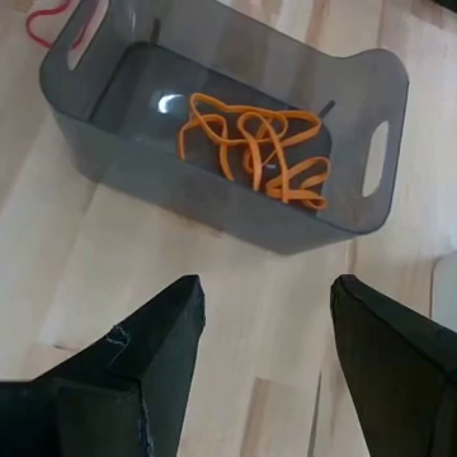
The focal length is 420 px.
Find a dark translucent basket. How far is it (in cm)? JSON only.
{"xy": [175, 48], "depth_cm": 31.3}
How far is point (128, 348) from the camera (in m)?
0.067
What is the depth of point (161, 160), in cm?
20.2
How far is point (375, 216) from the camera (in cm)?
23.3
